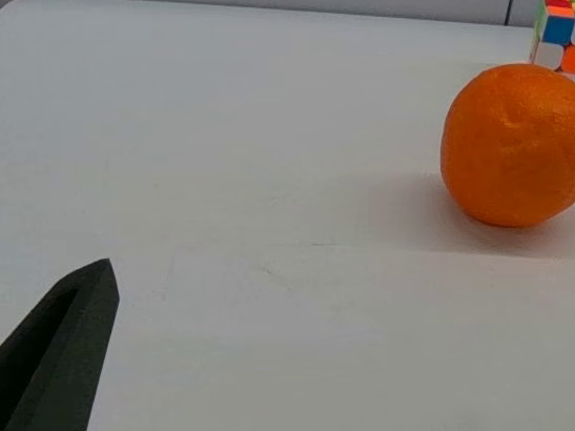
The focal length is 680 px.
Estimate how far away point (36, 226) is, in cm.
33.1
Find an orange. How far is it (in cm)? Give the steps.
Pixel: (522, 131)
Edge pixels: (499, 225), (538, 66)
Size in pixels = √((538 - 499)² + (225 - 66)²) = 164 px
True size ≈ 7.6 cm
Distance from the camera = focal length · true size / size in pixels = 680 · 7.6 / 164 = 31.5 cm
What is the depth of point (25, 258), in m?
0.312
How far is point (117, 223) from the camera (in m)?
0.336
